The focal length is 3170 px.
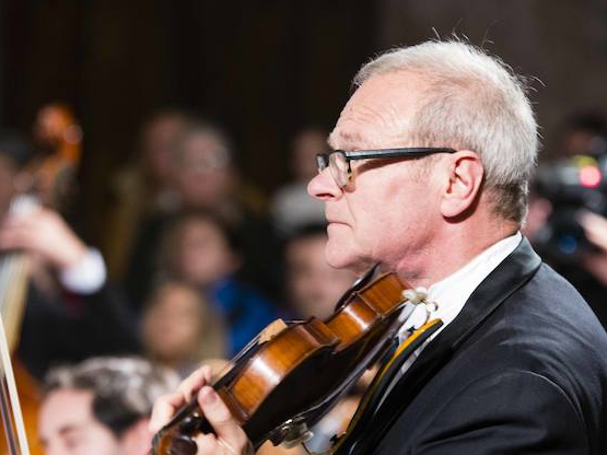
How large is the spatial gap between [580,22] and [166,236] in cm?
340

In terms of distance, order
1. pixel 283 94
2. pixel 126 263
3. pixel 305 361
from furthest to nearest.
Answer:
pixel 283 94, pixel 126 263, pixel 305 361

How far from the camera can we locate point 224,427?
384 centimetres

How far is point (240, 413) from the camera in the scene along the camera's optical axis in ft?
12.9

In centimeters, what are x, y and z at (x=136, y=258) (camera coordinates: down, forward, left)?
(12, 1211, 64)

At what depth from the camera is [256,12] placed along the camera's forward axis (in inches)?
638

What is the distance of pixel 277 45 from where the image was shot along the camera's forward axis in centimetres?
1618

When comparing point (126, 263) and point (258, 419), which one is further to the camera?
point (126, 263)

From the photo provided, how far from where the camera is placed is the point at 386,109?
451cm

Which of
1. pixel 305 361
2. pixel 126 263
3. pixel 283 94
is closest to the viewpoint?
pixel 305 361

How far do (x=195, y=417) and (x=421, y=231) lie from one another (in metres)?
0.71

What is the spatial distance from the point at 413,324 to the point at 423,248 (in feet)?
0.36

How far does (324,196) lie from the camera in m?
4.58

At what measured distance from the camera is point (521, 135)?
4.53m

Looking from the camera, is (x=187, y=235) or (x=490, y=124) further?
(x=187, y=235)

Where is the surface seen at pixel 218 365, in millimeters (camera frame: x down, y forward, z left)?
(345, 7900, 213)

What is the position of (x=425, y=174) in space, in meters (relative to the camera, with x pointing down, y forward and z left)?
(-0.07, 4.46, -0.17)

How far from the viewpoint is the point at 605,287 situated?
8.72 metres

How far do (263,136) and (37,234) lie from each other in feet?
22.1

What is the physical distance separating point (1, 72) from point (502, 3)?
2888mm

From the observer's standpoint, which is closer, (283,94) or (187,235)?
(187,235)

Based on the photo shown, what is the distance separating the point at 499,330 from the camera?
4242 mm

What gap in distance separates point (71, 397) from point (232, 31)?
9.03 metres
